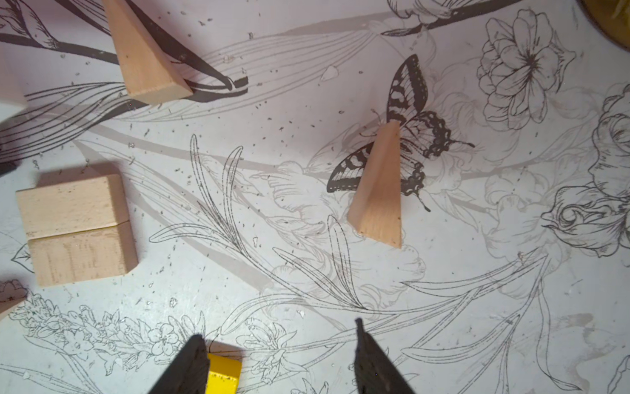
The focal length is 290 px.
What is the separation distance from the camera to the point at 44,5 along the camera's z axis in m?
0.154

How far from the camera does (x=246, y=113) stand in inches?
6.90

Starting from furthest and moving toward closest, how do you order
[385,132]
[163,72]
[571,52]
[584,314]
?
[584,314] > [571,52] > [385,132] > [163,72]

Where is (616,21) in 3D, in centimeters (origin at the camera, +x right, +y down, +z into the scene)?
(17.1, -9.4, 18.5)

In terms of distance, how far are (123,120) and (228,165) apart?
0.236 ft

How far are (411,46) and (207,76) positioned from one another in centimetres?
12.6

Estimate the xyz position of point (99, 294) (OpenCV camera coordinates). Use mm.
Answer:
(-149, 63, 182)

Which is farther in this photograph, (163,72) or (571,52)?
(571,52)

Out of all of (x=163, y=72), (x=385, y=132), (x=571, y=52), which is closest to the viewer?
(x=163, y=72)

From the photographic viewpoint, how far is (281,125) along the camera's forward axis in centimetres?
17.9

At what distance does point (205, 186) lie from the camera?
0.179 meters

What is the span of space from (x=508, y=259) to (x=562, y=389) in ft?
0.316

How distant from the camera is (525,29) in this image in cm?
18.6

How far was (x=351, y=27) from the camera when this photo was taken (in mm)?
175

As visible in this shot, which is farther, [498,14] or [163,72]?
[498,14]

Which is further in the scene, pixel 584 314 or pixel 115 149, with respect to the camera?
pixel 584 314

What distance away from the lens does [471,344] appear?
0.211 metres

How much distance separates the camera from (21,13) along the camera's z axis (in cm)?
15.3

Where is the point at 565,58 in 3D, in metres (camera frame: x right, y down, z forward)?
(0.150, -0.078, 0.191)

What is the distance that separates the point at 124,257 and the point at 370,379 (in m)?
0.158

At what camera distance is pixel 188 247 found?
0.183 m

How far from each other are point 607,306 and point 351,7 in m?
0.246

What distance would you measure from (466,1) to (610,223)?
0.160 metres
